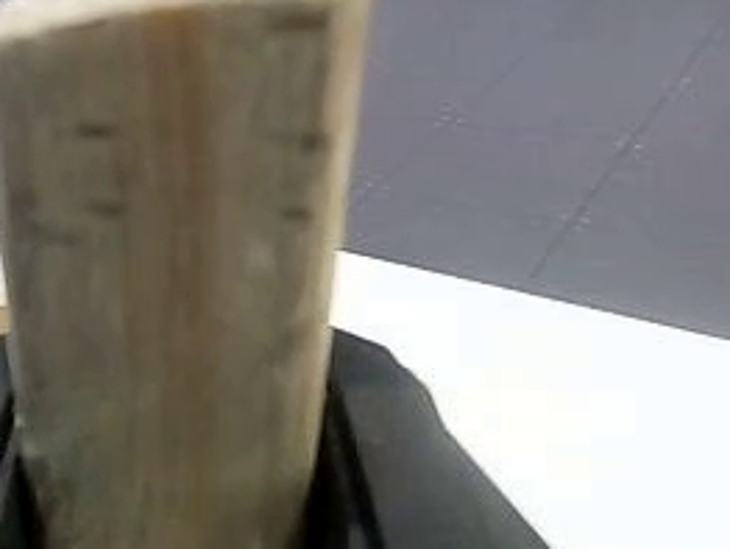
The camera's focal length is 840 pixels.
How far does the camera sit from pixel (135,112)? Round it. Write numbers in words. five centimetres
How far does the camera sit from pixel (210,383)? Round it. Write numbers in words. six centimetres
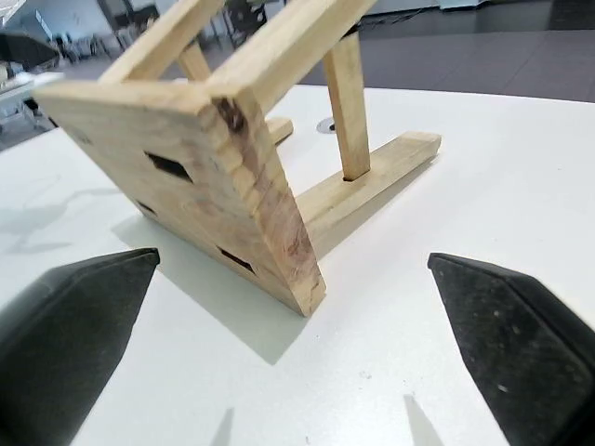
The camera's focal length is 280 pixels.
How far does the camera sit from pixel (582,212)? Round it. Write numbers in words. twenty centimetres
How far does the camera sit from pixel (293,142)? Round it. Write numbers in words. forty centimetres
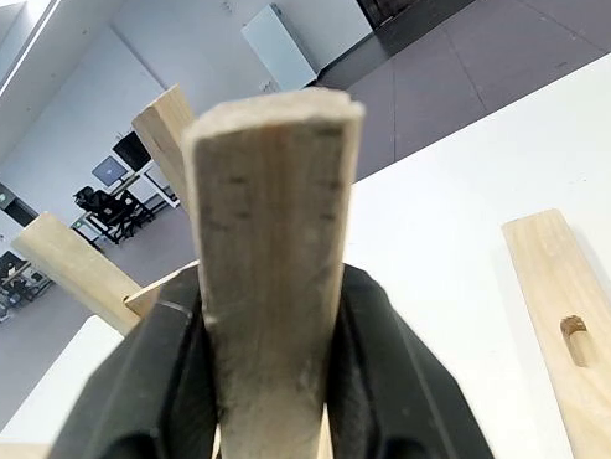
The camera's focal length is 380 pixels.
How far does the camera sit from pixel (501,267)? Round it. Write numbers in words. twenty-eight centimetres
How far does the camera sit from pixel (383,316)? Round it. Write numbers in words. seven centimetres
